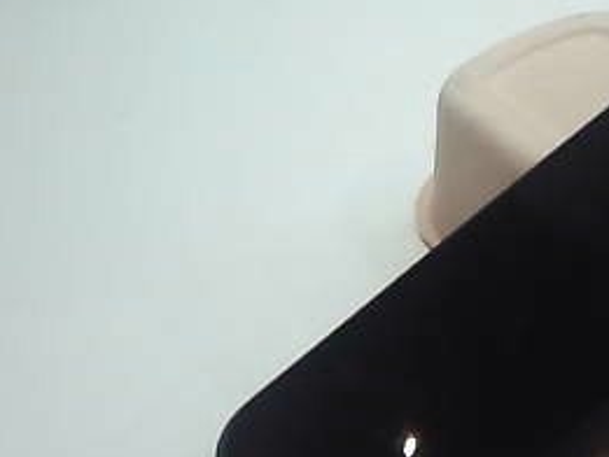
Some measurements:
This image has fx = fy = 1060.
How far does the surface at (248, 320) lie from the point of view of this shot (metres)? Around 0.361 metres.
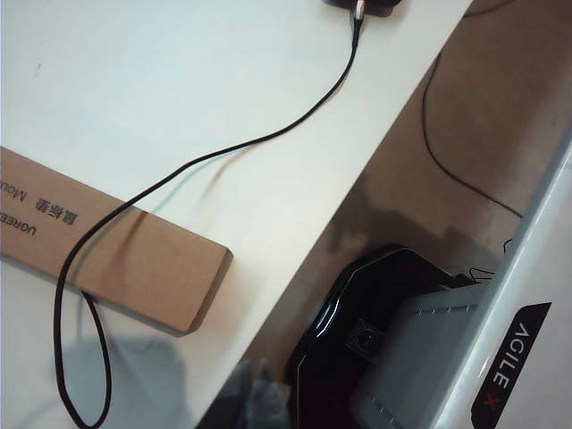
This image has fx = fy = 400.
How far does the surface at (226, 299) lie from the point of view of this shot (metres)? Around 0.351 metres.
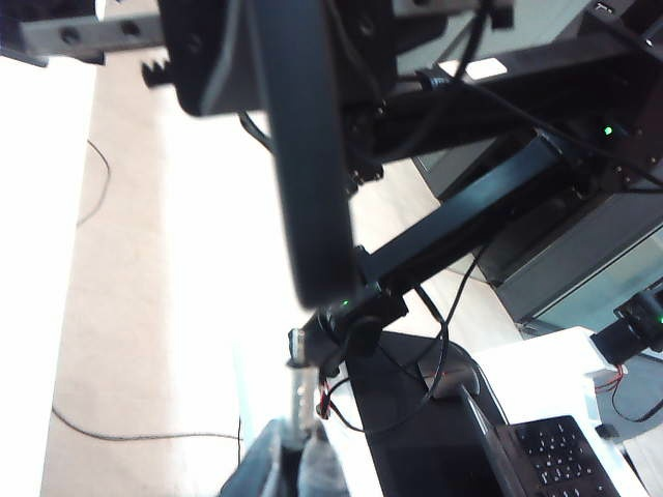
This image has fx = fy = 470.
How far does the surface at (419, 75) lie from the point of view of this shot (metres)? Around 0.308 metres.
